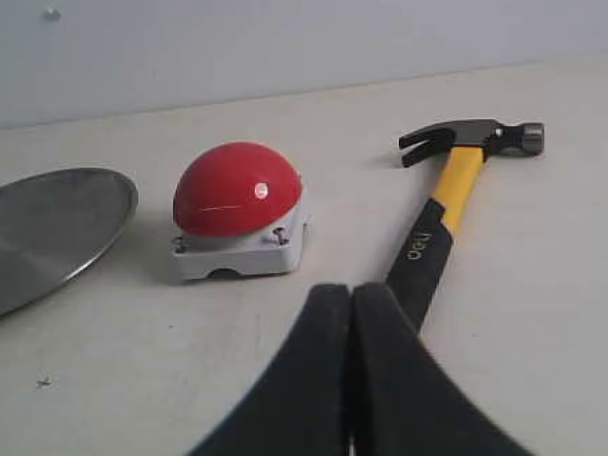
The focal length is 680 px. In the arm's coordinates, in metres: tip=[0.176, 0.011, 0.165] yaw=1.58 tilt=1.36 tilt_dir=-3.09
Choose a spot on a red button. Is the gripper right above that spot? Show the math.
Red button: pixel (236, 208)
Where the gripper would land: below the picture
Error right in the picture: about -0.105 m
Error up in the picture: about 0.273 m
Picture right, in the arm's axes = (cos(yaw), sin(yaw)) = (cos(1.58), sin(1.58)) = (-0.009, 1.000)
Picture up, in the arm's axes = (-sin(yaw), cos(yaw)) = (-1.000, -0.009)
Move = error right * picture right + error up * picture up = -0.105 * (-0.009, 1.000) + 0.273 * (-1.000, -0.009) = (-0.272, -0.107) m
Target = tip + move = (0.176, 0.011) + (-0.272, -0.107) = (-0.096, -0.096) m
Distance to move = sqrt((-0.272)^2 + (-0.107)^2) = 0.292 m
Lined up (within 0.02 m)? 0.292 >= 0.02, so no
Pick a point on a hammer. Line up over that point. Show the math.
Hammer: pixel (448, 203)
Where the gripper would land: below the picture
Error right in the picture: about 0.033 m
Error up in the picture: about 0.285 m
Picture right, in the arm's axes = (cos(yaw), sin(yaw)) = (cos(1.58), sin(1.58)) = (-0.009, 1.000)
Picture up, in the arm's axes = (-sin(yaw), cos(yaw)) = (-1.000, -0.009)
Move = error right * picture right + error up * picture up = 0.033 * (-0.009, 1.000) + 0.285 * (-1.000, -0.009) = (-0.285, 0.030) m
Target = tip + move = (0.176, 0.011) + (-0.285, 0.030) = (-0.109, 0.041) m
Distance to move = sqrt((-0.285)^2 + 0.030^2) = 0.287 m
Already lined up (within 0.02 m)? 0.287 >= 0.02, so no
